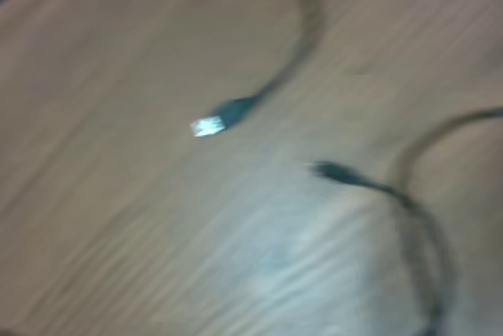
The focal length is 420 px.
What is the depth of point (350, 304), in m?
0.305
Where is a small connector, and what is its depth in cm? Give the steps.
Position in the image: (233, 110)
Endpoints: (195, 134), (255, 98)
Size in the image = sqrt((255 - 195)^2 + (134 - 98)^2) = 70 px
Actual size: about 5.6 cm
Distance = focal length * actual size / size in the image = 420 * 5.6 / 70 = 33.6 cm
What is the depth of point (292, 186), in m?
0.314
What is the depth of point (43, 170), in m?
0.371
